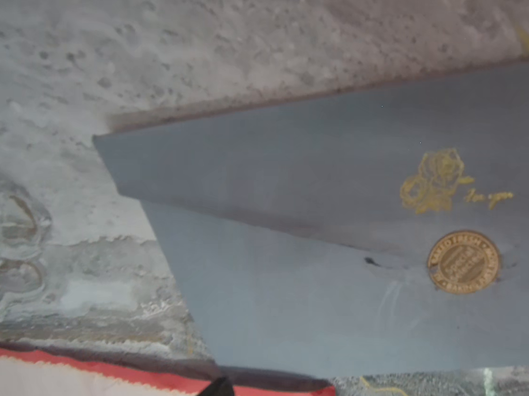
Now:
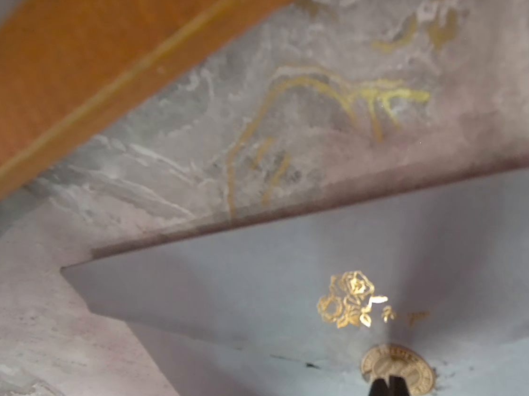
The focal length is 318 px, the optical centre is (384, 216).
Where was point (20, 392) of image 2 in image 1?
out of view
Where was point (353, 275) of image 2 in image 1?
moved
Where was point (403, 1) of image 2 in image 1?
out of view
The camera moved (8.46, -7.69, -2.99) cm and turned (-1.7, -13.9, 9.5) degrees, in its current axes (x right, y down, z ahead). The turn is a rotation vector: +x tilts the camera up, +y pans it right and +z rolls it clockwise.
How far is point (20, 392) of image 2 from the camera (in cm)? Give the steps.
Same point in image 1: out of view, so can't triangulate
Depth by eye: about 18.3 cm
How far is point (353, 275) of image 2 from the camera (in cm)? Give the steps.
Same point in image 1: it moved, so can't triangulate
Depth by eye: about 9.3 cm
